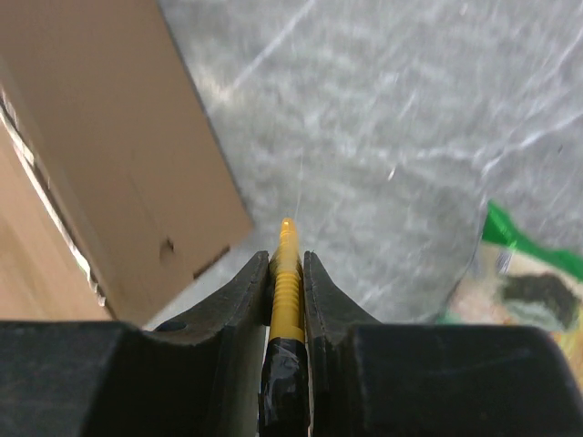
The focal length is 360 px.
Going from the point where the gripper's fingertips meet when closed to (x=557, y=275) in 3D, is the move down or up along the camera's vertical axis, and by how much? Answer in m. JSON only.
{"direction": "down", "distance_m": 0.026}

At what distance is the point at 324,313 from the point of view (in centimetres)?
8.4

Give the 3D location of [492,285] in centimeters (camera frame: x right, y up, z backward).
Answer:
(14.7, -5.2, -27.0)

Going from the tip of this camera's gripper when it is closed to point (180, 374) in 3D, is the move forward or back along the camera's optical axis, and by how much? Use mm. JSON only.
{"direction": "back", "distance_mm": 102}

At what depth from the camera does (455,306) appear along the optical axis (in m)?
0.301

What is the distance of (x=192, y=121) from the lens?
0.291 metres

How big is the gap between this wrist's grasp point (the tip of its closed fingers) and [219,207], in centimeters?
15.3

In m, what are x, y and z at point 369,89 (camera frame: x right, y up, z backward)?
(0.063, 0.112, -0.317)

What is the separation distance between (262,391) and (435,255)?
0.293m

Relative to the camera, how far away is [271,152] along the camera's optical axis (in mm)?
325

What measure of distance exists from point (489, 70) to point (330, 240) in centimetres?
20.8

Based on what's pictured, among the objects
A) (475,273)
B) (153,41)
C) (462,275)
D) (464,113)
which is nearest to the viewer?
(153,41)

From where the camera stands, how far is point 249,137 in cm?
32.2

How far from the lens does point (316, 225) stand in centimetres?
33.6

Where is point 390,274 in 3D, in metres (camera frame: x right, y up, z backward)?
(0.088, -0.056, -0.344)

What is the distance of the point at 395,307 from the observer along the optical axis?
0.349 metres

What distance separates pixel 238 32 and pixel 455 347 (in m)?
0.331

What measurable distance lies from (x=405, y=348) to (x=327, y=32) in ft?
1.069

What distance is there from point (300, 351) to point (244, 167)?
25.4 cm

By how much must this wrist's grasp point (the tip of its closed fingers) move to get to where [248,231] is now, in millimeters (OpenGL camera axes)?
(-40, 5, -178)

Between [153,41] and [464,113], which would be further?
[464,113]

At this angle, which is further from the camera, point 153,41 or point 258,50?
point 258,50

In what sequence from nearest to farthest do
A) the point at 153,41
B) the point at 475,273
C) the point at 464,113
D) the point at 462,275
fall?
the point at 153,41
the point at 475,273
the point at 464,113
the point at 462,275

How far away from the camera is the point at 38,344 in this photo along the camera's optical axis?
3.3 cm

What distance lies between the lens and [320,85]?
316 mm

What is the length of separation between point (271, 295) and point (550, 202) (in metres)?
0.329

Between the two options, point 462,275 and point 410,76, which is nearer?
point 410,76
